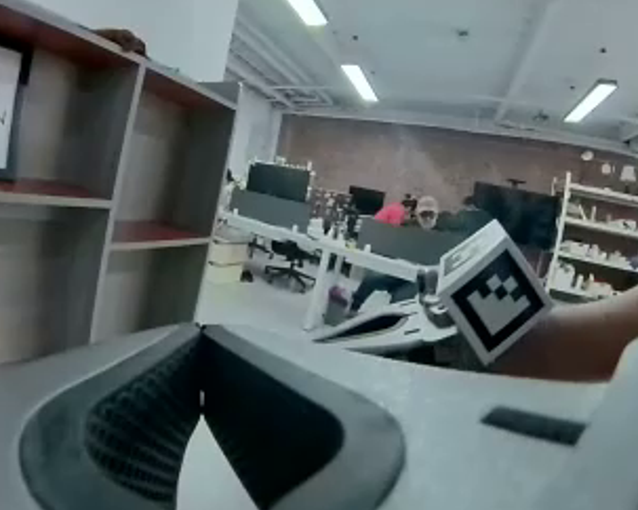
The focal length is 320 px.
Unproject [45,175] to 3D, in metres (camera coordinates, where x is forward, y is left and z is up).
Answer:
(0.355, 0.414, 0.105)

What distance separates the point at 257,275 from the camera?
384.7cm

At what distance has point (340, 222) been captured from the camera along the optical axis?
9.595 ft

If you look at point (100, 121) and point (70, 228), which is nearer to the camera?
point (100, 121)

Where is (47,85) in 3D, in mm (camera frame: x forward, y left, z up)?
(302, 387, 241)

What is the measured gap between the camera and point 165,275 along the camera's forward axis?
26.26 inches

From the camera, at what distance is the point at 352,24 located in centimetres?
274.8

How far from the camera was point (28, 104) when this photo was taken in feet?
0.941

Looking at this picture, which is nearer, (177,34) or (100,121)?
(100,121)

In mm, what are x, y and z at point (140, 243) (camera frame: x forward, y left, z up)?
(449, 276, 8)

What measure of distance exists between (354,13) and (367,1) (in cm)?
24.9

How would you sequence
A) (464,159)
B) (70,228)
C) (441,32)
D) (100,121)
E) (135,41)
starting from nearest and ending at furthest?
(135,41)
(100,121)
(70,228)
(441,32)
(464,159)

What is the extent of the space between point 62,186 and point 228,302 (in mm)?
2563

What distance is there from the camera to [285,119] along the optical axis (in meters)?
4.826

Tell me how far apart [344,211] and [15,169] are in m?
2.727

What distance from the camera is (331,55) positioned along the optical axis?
3.237 meters

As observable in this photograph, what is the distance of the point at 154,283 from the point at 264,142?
4278mm

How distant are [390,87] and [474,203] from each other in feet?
6.242

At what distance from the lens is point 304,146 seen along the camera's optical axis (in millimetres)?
4823

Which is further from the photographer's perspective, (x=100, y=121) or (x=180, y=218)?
(x=180, y=218)

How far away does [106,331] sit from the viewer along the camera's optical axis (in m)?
0.590

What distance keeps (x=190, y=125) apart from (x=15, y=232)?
1.379ft

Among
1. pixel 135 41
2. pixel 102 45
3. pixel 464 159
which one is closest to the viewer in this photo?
pixel 102 45
